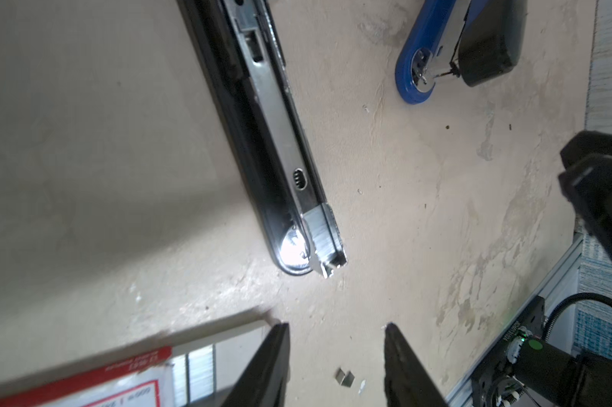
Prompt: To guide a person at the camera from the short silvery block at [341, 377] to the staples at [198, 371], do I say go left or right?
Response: left

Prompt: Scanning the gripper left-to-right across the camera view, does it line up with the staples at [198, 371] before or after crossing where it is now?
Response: before

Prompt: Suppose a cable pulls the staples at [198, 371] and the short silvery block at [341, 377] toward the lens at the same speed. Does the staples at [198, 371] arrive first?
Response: yes

